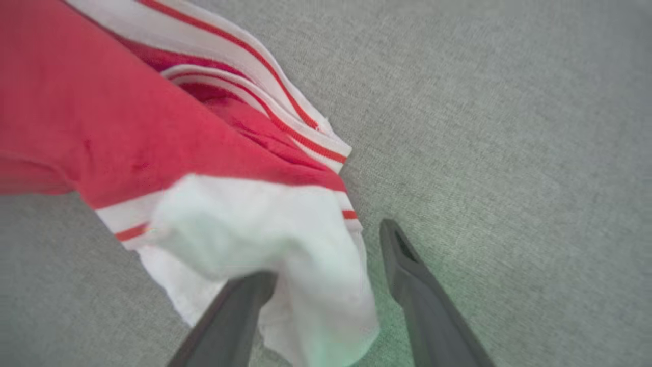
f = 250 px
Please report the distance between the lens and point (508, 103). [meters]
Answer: 0.139
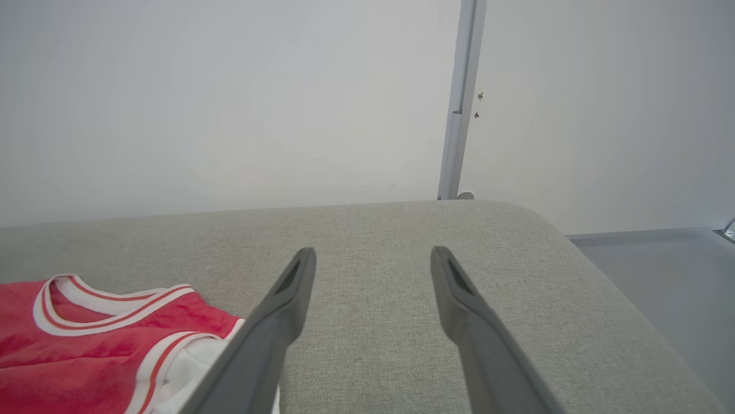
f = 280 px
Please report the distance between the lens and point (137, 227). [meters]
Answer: 0.396
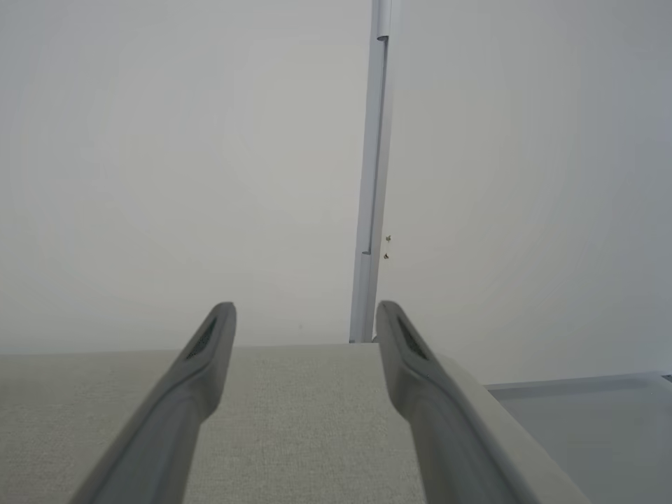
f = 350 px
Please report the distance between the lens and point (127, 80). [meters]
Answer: 0.494
